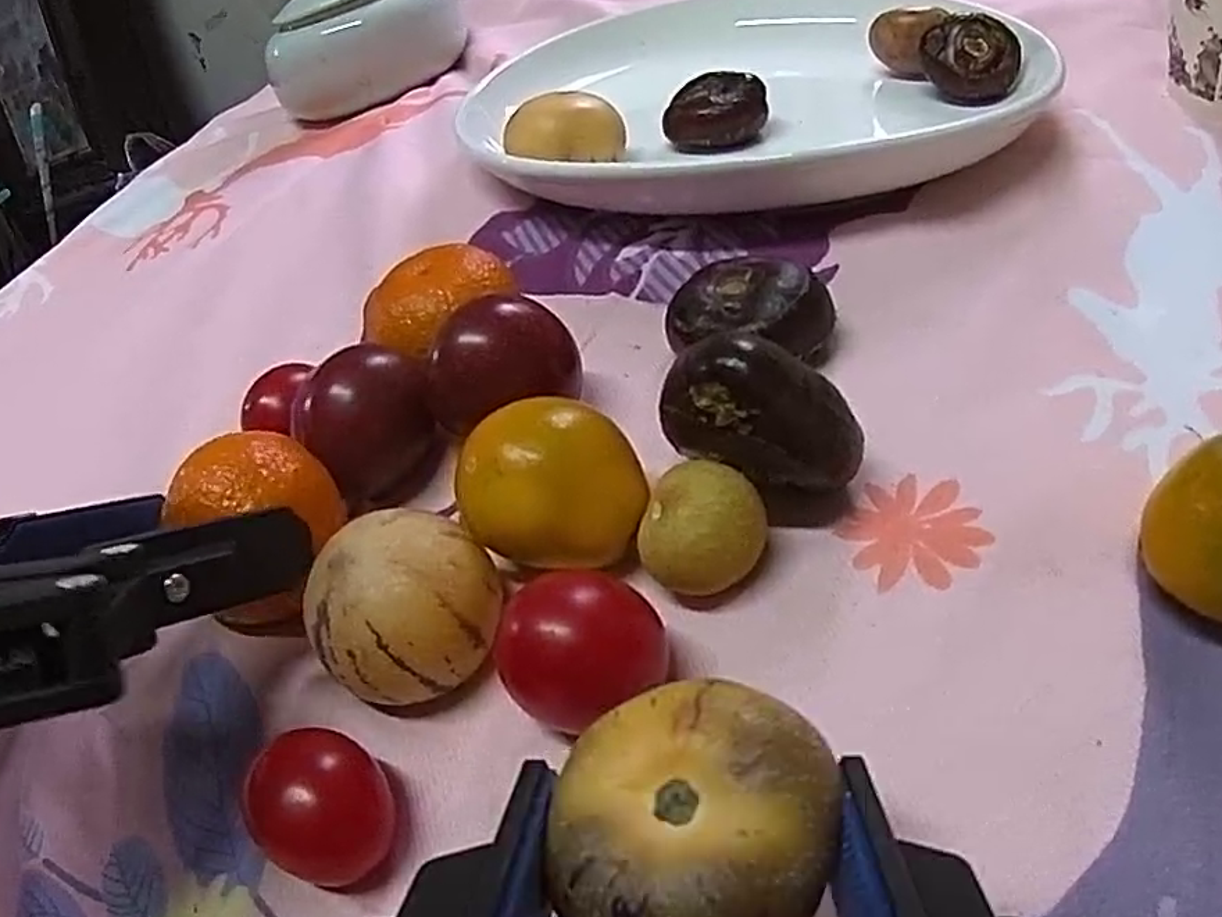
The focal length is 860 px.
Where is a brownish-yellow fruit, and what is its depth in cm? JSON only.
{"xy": [404, 603], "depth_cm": 15.5}
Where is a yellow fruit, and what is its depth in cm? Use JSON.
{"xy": [697, 803], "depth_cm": 9.9}
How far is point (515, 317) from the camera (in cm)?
19.7
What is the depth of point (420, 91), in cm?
45.5
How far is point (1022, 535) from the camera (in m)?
0.175
